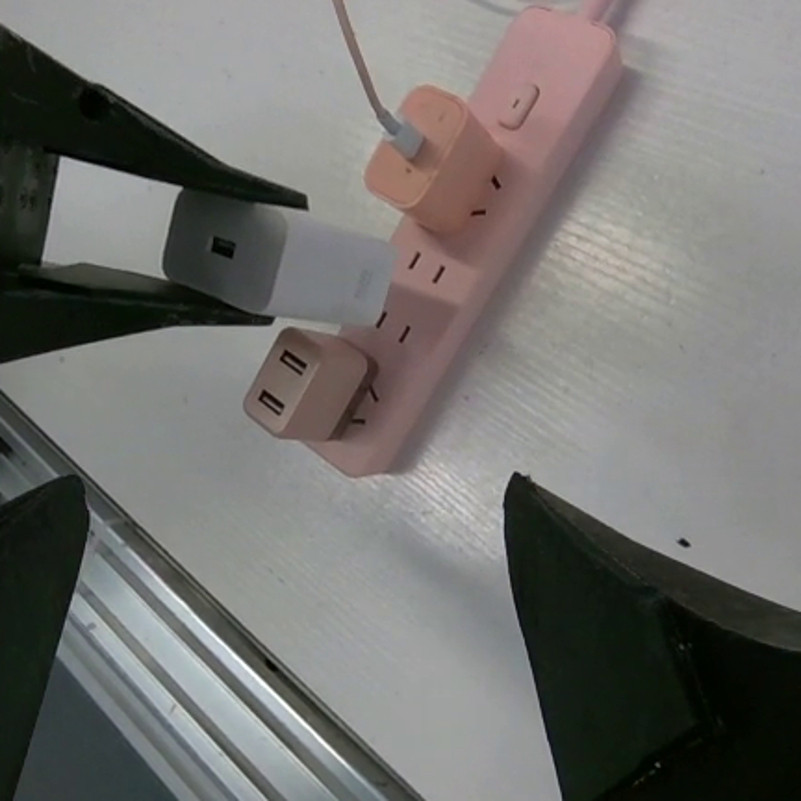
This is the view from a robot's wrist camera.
**Question:** Would a gripper moving from the pink power strip to the white adapter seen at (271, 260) need to go rightward in the frame?
a) yes
b) no
**Answer:** b

**Question:** Is the pink power strip's pixel column index in the image higher than the white adapter's?
a) no
b) yes
**Answer:** b

**Question:** Which of the pink power strip or the plug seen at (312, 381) sits with a smaller gap to the image's lower border?
a) the pink power strip
b) the plug
**Answer:** b

